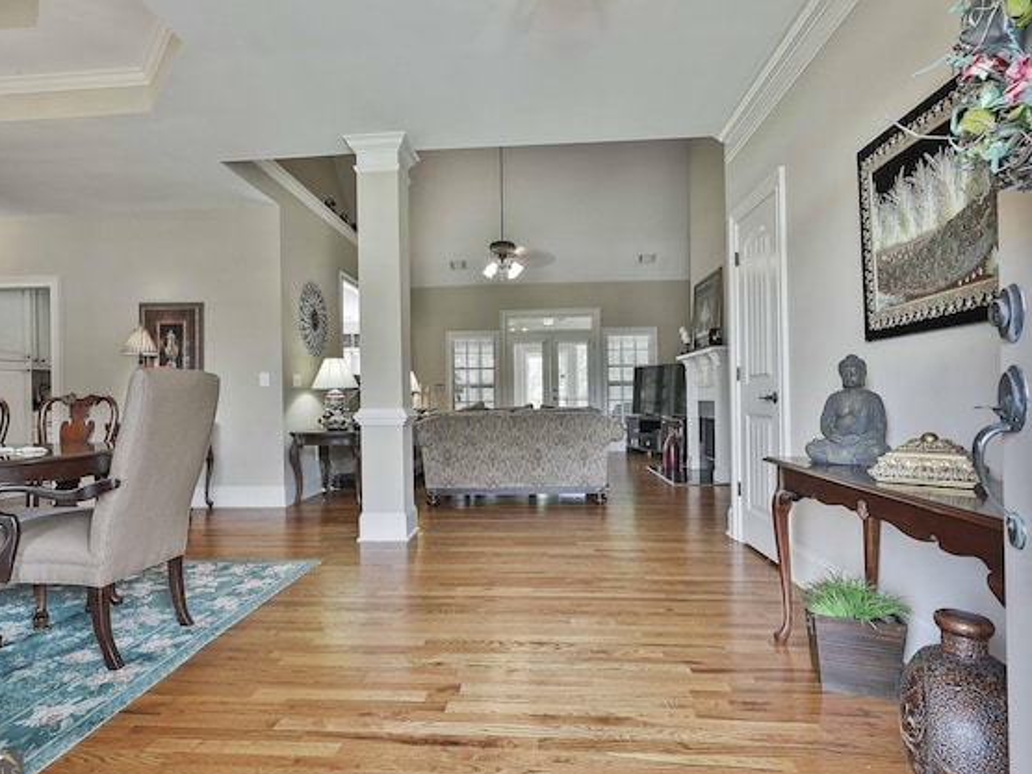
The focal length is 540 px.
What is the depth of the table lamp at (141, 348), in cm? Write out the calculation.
Endpoints: (128, 337), (158, 358)
Actual span: about 29.8 cm
Span in the image = sqrt((158 - 128)^2 + (358 - 337)^2) = 37 px
Distance = focal length * actual span / span in the image = 540 * 29.8 / 37 = 434.9 cm
